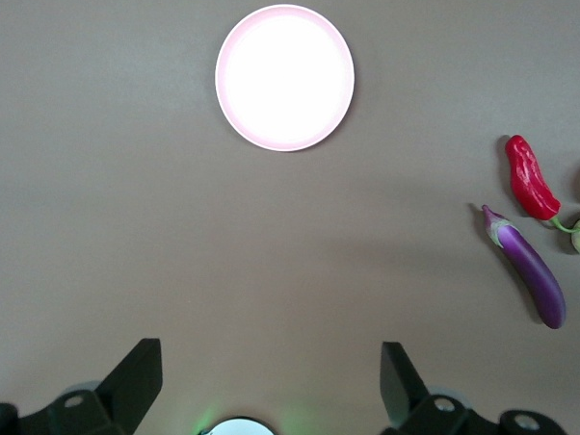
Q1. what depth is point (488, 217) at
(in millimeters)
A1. 562 mm.

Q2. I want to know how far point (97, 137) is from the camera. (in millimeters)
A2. 590 mm.

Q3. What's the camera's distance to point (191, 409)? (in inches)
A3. 27.7 in.

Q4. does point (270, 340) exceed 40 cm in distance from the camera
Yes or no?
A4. Yes.

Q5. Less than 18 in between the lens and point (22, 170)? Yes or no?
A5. No.

